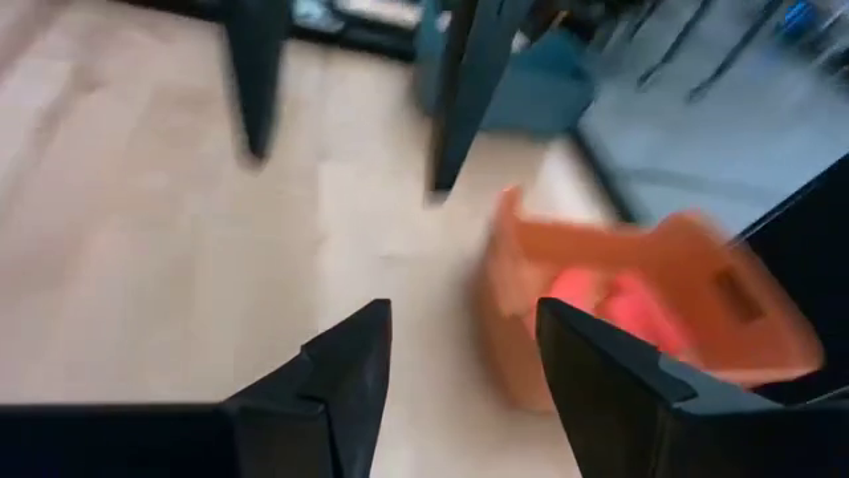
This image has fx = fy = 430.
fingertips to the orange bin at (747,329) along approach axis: 16.8 cm
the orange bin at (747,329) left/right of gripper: right
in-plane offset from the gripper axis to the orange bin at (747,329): right: 22.0 cm / down: 11.2 cm
